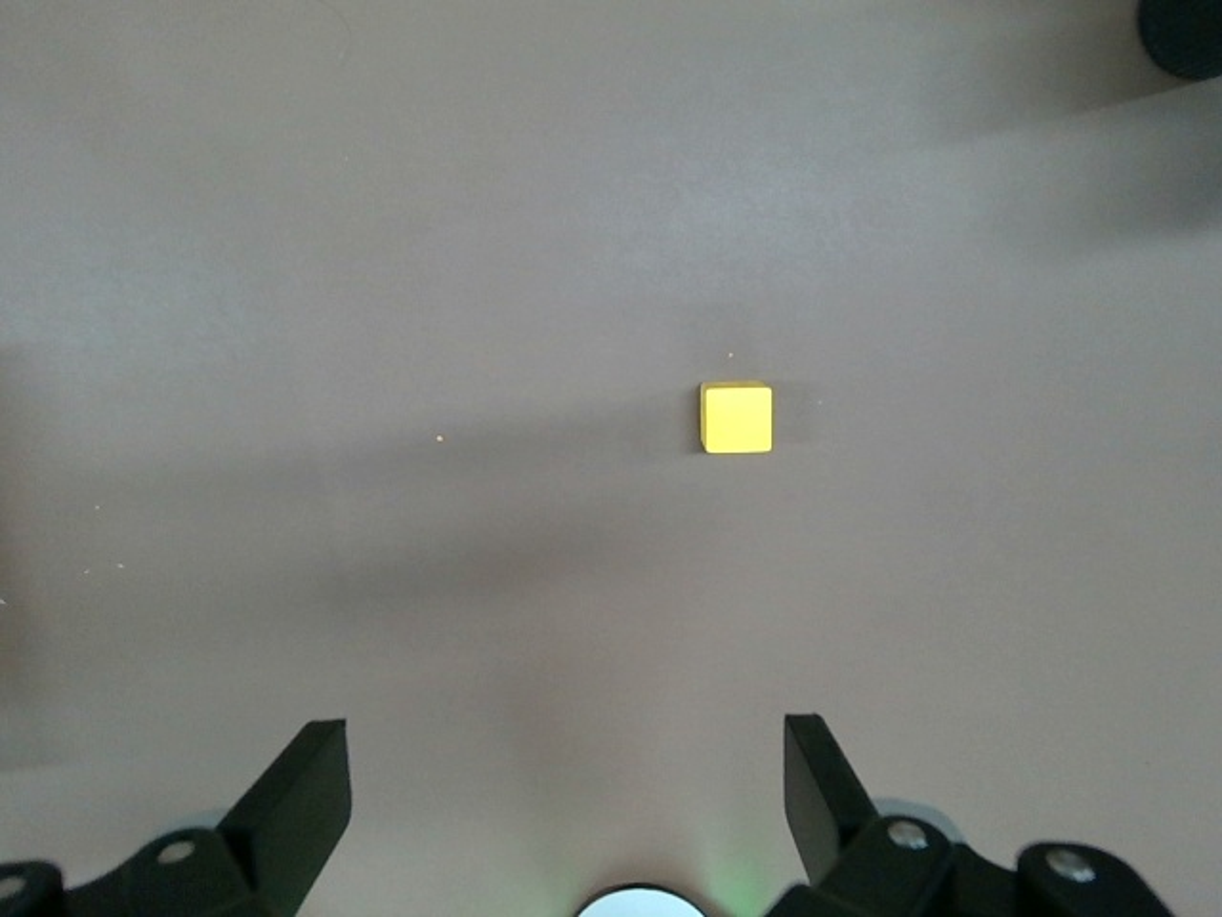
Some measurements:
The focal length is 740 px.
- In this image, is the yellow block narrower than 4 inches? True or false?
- True.
